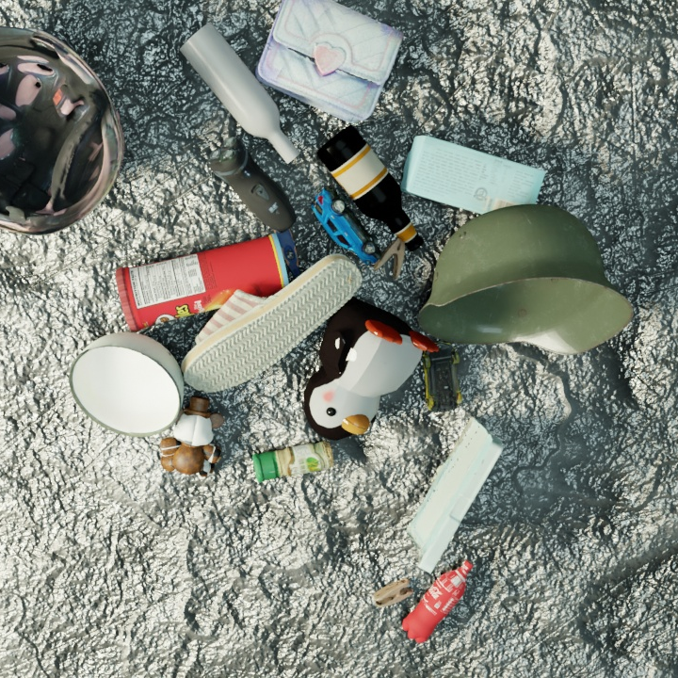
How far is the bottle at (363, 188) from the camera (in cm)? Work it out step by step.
Opposite edges: (333, 136), (420, 246)
Actual size parallel to the image plane ≈ 18.4 cm
Apparent size = sqrt((420 - 333)^2 + (246 - 136)^2) = 140 px
Focal length ≈ 860 px
Depth = focal length * actual size / apparent size = 860 * 18.4 / 140 = 113.0 cm
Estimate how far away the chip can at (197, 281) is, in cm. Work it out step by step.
Opposite edges: (120, 301), (297, 262)
Actual size parallel to the image plane ≈ 23.8 cm
Apparent size = sqrt((297 - 120)^2 + (301 - 262)^2) = 181 px
Depth = focal length * actual size / apparent size = 860 * 23.8 / 181 = 113.1 cm
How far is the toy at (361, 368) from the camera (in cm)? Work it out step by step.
Opposite edges: (404, 321), (311, 427)
Actual size parallel to the image plane ≈ 19.0 cm
Apparent size = sqrt((404 - 311)^2 + (427 - 321)^2) = 141 px
Depth = focal length * actual size / apparent size = 860 * 19.0 / 141 = 115.9 cm
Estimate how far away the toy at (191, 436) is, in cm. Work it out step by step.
Opposite edges: (192, 396), (191, 474)
Actual size parallel to the image plane ≈ 10.8 cm
Apparent size = sqrt((192 - 191)^2 + (474 - 396)^2) = 78 px
Depth = focal length * actual size / apparent size = 860 * 10.8 / 78 = 119.1 cm
